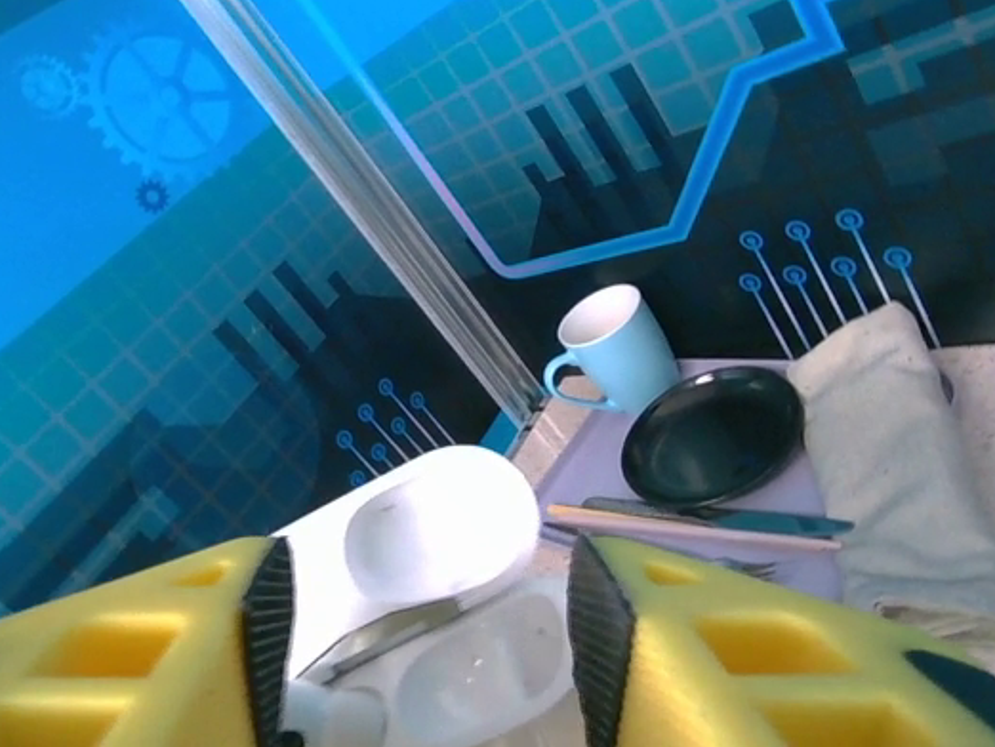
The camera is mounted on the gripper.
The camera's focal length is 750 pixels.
<question>In photo terms, if a rope tied to the black plate at (725, 429) is pulled leftwards, does the black plate at (725, 429) move toward the centre or away from the centre?</question>
<answer>toward the centre</answer>
<question>Which side of the black plate at (725, 429) would you tap to send it toward the middle of the picture, right or left?</question>
<answer>right</answer>
